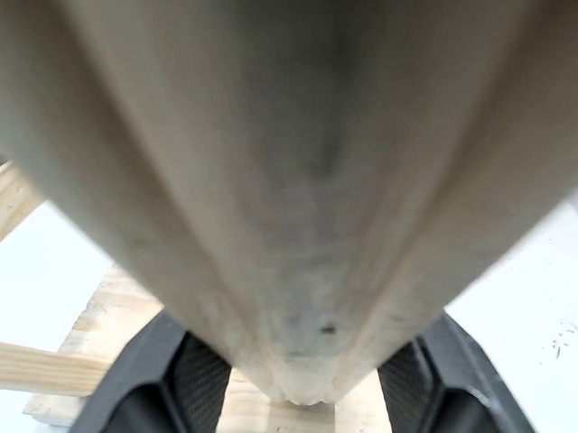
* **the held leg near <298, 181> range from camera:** 4 cm.
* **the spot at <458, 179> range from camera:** 4 cm.
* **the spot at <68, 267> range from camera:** 27 cm.
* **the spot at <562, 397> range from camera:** 16 cm.
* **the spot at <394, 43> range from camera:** 4 cm.
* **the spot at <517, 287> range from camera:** 21 cm.
